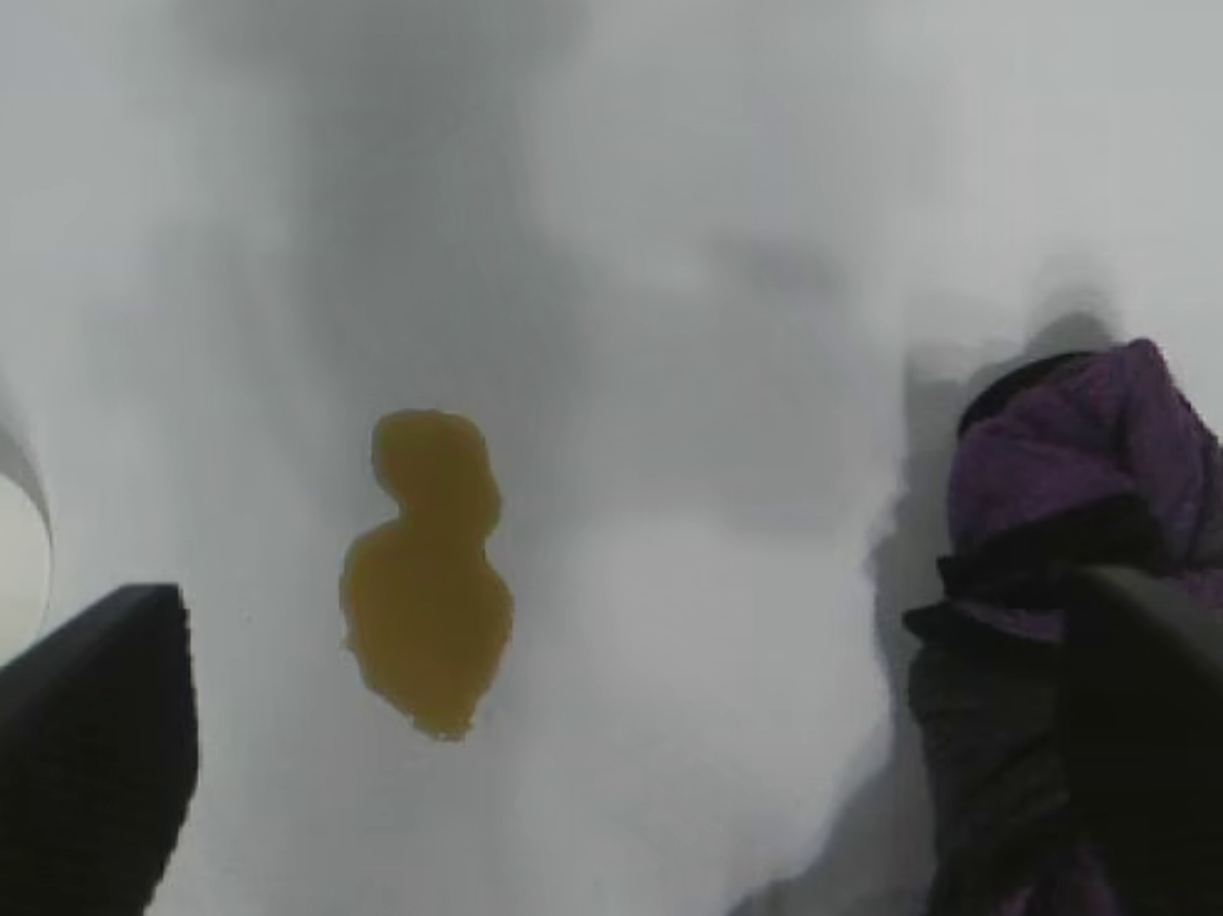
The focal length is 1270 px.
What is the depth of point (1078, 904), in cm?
21.2
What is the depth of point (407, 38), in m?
0.298
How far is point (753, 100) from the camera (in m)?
0.270
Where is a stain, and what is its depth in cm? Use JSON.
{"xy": [427, 605], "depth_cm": 28.8}
